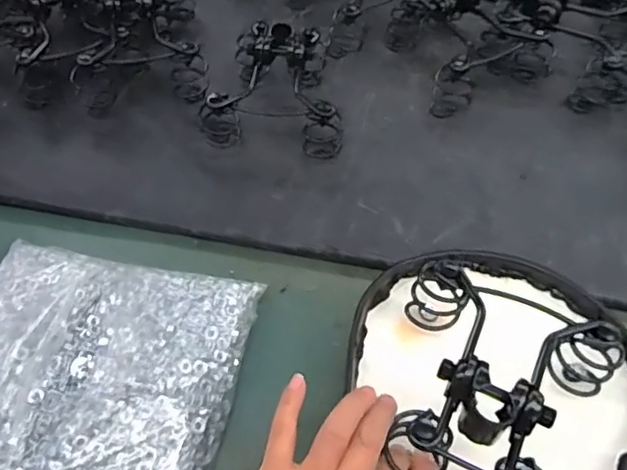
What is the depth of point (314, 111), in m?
0.606
